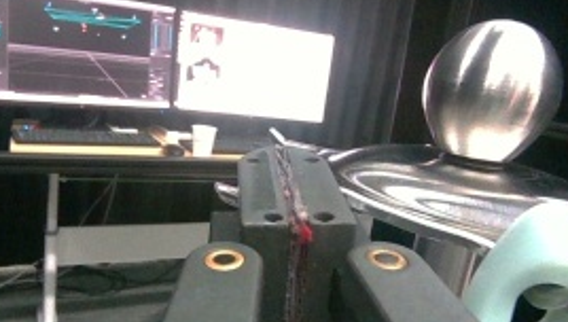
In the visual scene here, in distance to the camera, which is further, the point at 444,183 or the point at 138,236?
the point at 138,236

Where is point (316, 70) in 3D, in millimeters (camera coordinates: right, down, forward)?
(122, -351, 1825)

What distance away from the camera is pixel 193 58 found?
1.551 metres

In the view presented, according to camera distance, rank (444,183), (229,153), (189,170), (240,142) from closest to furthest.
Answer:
1. (444,183)
2. (189,170)
3. (229,153)
4. (240,142)

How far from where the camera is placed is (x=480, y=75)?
121mm

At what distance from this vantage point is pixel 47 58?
51.63 inches

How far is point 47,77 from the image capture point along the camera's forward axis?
1.322 metres

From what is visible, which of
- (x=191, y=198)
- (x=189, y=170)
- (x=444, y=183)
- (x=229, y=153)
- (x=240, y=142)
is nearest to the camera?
(x=444, y=183)

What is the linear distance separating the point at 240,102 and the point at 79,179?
26.72 inches

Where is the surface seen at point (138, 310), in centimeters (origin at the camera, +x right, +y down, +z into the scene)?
(-57.1, 58.8, 173.9)

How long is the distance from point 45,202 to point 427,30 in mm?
1333

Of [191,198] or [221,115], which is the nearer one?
[221,115]

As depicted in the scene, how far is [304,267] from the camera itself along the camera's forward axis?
0.082 metres

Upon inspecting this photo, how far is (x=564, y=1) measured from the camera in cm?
127.4

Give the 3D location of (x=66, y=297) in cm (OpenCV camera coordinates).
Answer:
(-86.1, 54.3, 172.2)

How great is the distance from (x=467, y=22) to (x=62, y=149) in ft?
4.011

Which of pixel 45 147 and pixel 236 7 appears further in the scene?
pixel 236 7

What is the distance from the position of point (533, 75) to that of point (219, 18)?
1.545 meters

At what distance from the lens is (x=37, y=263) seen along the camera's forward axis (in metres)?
1.813

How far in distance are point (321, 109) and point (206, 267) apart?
183.2cm

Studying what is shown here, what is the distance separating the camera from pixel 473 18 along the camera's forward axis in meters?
1.441

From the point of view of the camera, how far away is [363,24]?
2.348 m
